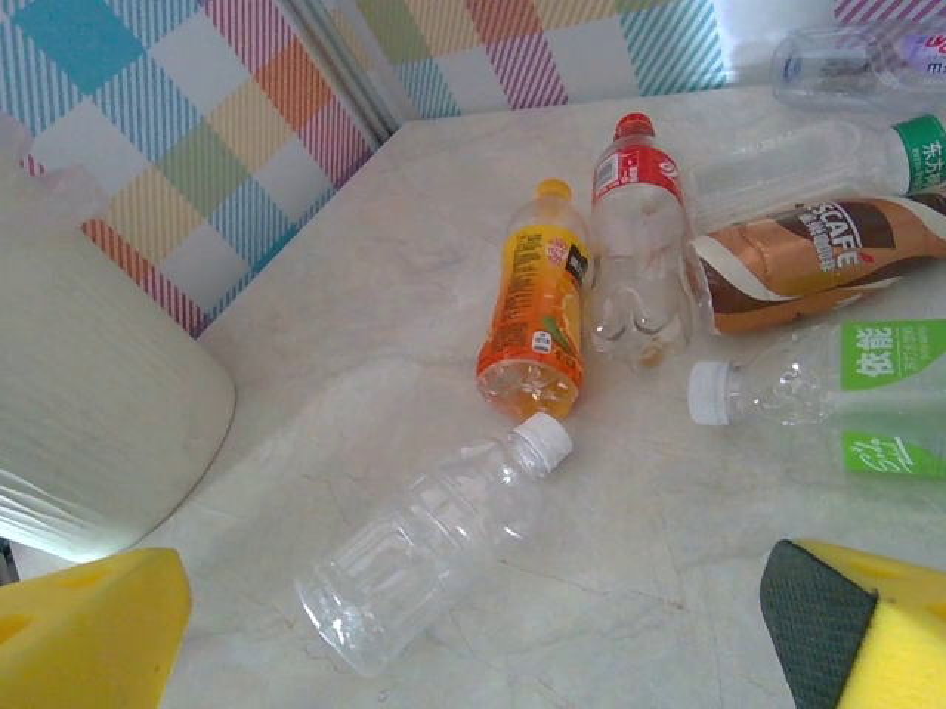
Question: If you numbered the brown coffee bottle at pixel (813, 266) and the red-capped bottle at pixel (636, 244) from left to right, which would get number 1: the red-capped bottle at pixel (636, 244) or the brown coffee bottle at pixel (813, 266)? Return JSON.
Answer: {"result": "the red-capped bottle"}

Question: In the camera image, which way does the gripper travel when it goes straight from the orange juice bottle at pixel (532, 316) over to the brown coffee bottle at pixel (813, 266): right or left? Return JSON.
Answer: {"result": "right"}

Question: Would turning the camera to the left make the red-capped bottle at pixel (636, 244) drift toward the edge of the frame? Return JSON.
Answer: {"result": "yes"}

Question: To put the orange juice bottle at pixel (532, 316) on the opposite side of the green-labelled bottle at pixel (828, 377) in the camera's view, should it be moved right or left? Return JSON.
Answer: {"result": "right"}

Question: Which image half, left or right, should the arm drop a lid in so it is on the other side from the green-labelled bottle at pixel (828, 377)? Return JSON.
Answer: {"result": "left"}

